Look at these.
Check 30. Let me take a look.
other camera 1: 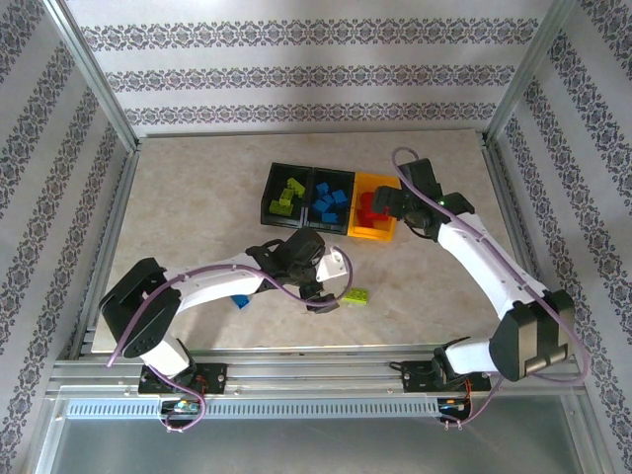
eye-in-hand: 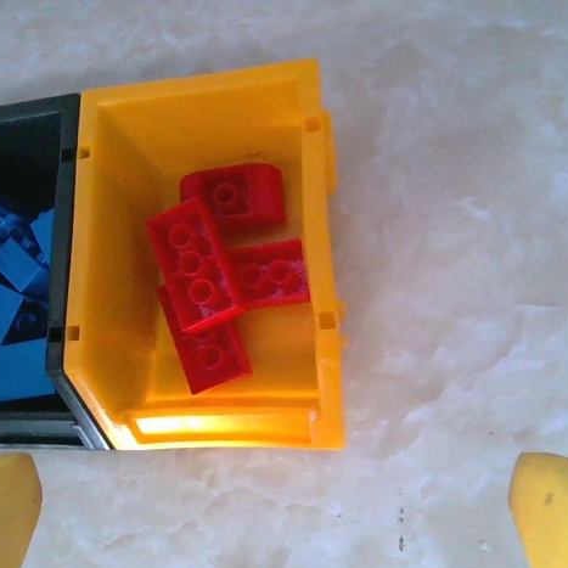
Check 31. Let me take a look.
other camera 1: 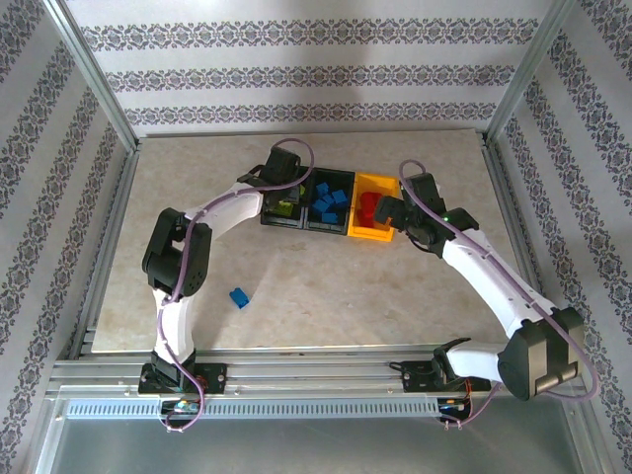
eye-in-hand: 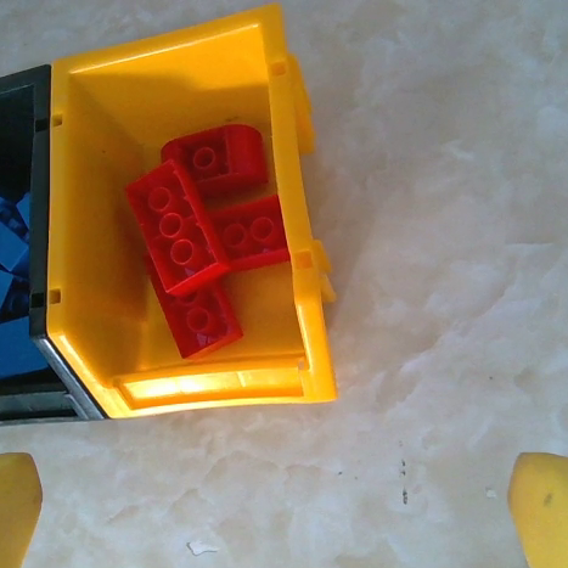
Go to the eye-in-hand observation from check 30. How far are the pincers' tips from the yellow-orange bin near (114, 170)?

20.1 cm.

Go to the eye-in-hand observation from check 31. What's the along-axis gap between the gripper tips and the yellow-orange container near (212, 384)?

12.1 cm.

